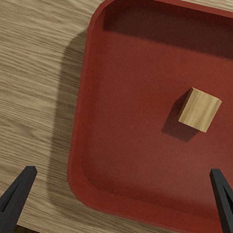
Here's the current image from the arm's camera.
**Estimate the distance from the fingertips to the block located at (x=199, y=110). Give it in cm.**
16.6 centimetres.

